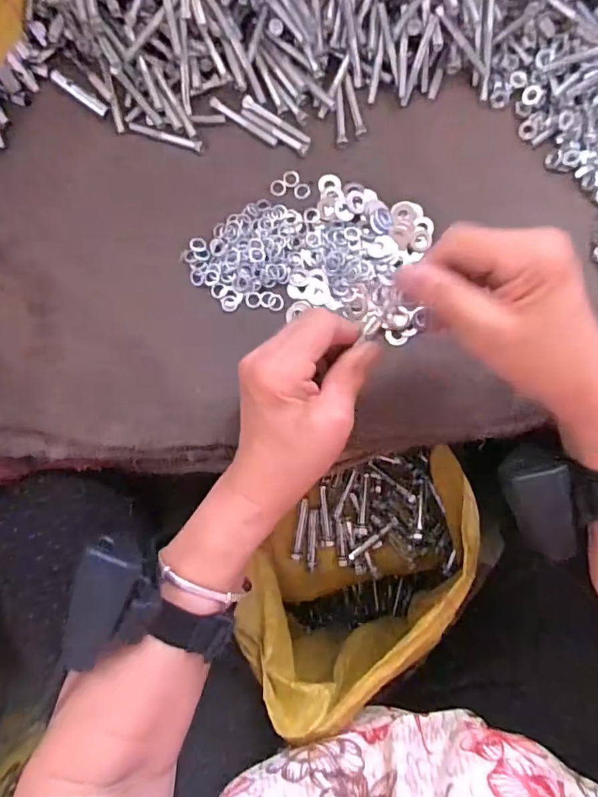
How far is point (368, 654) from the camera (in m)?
0.352
